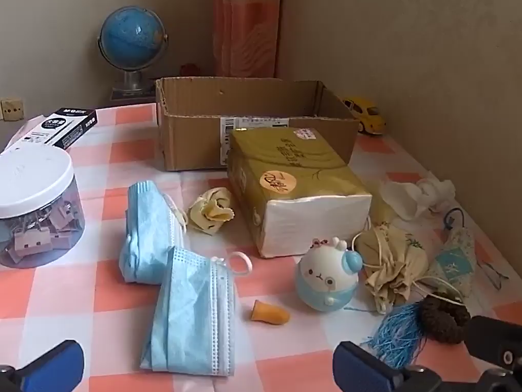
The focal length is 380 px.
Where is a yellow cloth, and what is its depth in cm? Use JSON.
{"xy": [208, 211], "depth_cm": 31.9}
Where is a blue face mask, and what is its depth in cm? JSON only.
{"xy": [191, 334], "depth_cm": 23.5}
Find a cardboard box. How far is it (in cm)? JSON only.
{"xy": [194, 134], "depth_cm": 38.7}
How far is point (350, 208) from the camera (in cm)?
29.8
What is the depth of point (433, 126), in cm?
43.2
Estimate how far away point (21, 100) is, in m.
1.232
